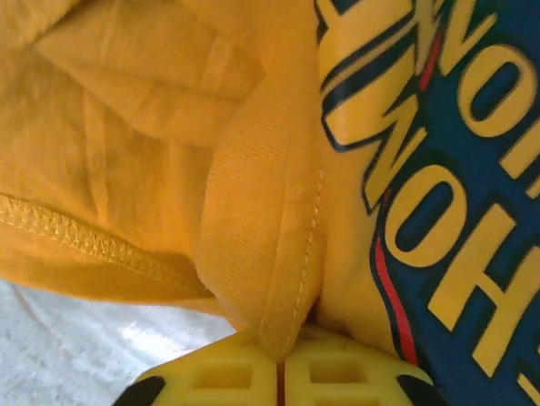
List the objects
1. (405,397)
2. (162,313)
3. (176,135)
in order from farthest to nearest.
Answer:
(162,313), (176,135), (405,397)

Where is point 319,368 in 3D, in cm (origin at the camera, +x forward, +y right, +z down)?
(7.1, 1.0, 3.3)

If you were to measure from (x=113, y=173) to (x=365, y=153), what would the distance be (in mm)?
80

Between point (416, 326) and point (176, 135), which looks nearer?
point (416, 326)

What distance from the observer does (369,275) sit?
6.9 centimetres

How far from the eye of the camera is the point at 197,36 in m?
0.10

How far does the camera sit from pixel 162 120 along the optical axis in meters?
0.10

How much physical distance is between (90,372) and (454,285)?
12.7 centimetres

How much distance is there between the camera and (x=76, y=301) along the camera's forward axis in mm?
132

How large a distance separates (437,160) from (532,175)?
0.02m

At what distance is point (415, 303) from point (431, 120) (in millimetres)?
35

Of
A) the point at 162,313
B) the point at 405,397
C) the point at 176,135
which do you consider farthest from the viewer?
the point at 162,313

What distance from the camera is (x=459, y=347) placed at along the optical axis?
6.7 cm

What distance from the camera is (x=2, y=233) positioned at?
10.8 centimetres

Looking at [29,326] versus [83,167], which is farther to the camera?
[29,326]

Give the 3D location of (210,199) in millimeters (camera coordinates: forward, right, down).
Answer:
(77, -13, -1)

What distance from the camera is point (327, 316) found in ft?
0.26

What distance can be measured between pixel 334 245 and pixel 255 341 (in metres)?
0.03

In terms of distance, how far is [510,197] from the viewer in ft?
0.21

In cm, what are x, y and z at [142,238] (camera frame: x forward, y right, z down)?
(11.2, -4.0, 1.1)

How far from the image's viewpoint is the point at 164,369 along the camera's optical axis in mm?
68

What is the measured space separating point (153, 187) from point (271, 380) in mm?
69
